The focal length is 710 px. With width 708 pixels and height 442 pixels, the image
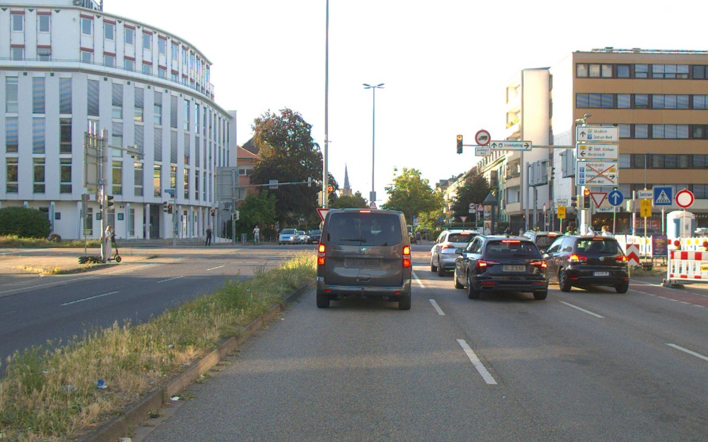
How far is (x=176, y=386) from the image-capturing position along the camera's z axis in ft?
21.4

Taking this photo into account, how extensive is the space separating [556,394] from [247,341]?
14.5ft

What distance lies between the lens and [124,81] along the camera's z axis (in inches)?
2812

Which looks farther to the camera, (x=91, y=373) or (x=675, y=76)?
(x=675, y=76)

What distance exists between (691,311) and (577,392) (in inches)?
341

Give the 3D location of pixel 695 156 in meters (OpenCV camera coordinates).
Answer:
(33.92, -6.15, 69.55)

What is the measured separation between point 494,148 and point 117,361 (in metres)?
27.8

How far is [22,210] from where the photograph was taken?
65891 millimetres

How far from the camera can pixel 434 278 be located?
75.4 feet

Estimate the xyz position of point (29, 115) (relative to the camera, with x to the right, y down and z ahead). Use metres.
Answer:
(-30.40, -9.40, 68.03)

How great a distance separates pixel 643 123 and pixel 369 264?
63.7m

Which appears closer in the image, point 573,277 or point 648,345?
point 648,345

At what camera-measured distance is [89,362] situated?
6.30m

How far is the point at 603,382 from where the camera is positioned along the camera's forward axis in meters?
7.30

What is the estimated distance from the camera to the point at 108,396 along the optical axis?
5.88m

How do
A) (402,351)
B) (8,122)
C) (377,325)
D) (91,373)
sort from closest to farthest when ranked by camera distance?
1. (91,373)
2. (402,351)
3. (377,325)
4. (8,122)

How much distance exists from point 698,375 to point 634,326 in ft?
13.6

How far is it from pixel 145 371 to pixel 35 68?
68.3m

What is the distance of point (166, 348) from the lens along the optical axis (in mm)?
7889

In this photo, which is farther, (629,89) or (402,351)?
(629,89)

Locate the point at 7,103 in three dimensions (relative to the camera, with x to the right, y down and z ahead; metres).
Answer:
(-32.43, -10.49, 68.11)

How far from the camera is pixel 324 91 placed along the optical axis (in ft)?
104

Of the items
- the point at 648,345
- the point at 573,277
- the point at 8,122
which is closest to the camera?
the point at 648,345
